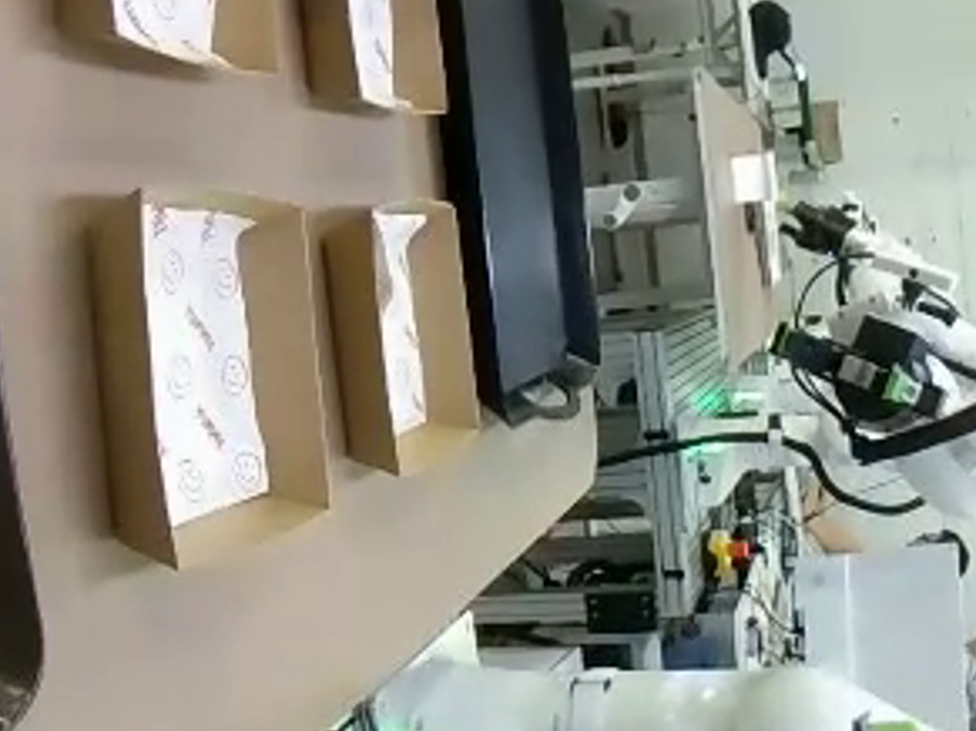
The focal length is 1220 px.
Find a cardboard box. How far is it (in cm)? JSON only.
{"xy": [273, 246], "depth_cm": 54.3}
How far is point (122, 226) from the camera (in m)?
0.43
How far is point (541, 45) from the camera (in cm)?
103.9
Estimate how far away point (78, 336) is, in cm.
42.8
